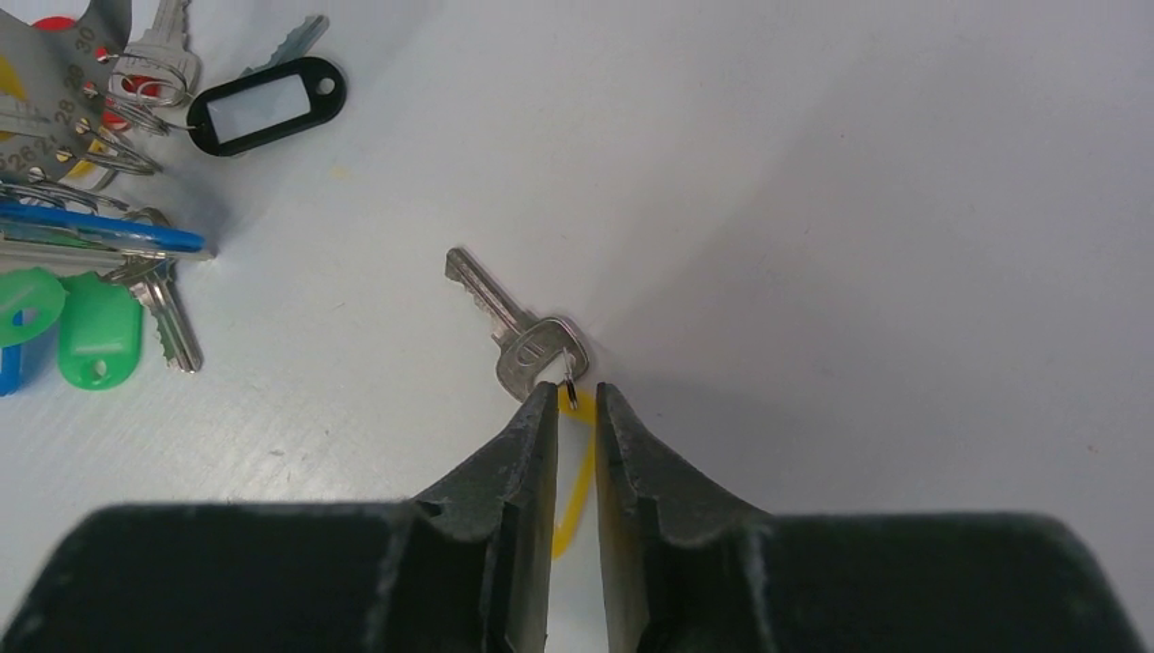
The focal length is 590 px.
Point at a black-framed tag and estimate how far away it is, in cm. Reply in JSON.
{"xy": [282, 101], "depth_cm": 17.8}
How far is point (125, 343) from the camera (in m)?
0.17
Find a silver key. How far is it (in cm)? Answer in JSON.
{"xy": [310, 30], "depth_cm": 18.2}
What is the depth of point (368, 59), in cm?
18.0
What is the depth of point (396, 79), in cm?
17.9
